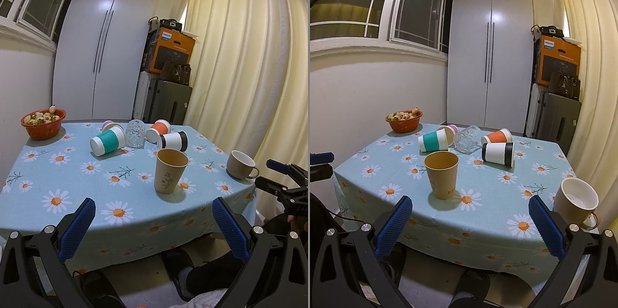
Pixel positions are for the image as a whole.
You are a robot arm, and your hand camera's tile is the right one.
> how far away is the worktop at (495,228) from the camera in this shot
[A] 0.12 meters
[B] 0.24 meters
B
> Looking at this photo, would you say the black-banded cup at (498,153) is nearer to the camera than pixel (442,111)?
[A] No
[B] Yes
B
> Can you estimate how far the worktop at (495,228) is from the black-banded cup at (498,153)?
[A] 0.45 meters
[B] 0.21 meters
B
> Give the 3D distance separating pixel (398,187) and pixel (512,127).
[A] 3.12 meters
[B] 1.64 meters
B
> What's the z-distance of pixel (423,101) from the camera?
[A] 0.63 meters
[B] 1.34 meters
B
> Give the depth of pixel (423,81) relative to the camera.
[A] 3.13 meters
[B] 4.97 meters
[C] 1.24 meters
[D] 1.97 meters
C
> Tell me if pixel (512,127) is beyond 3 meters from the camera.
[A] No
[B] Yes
A
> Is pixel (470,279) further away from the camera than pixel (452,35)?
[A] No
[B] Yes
A
